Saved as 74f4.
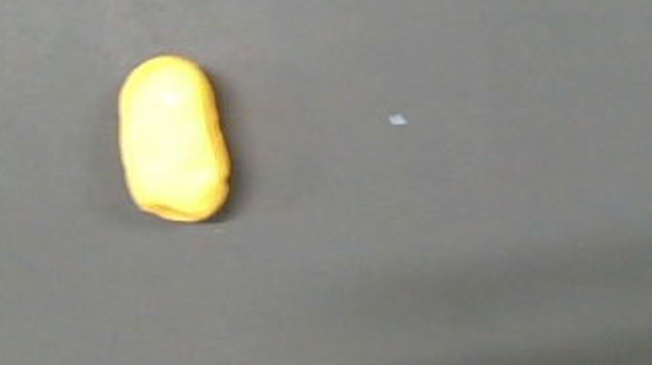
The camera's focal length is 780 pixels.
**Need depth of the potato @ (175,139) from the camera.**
17 in.

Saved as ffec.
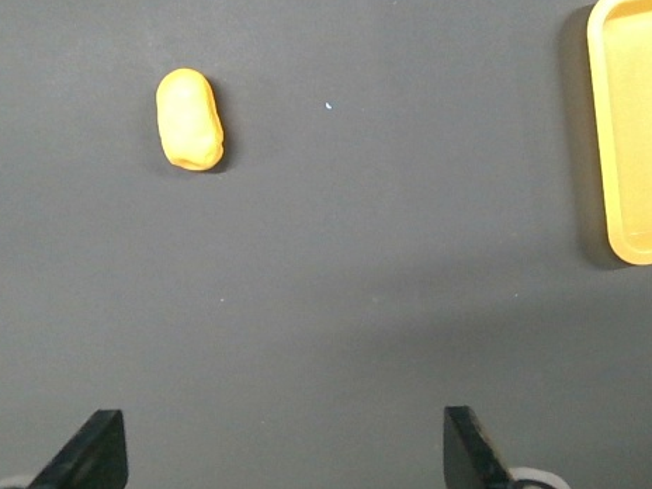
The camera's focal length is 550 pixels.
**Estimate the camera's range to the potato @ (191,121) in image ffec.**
19 in.

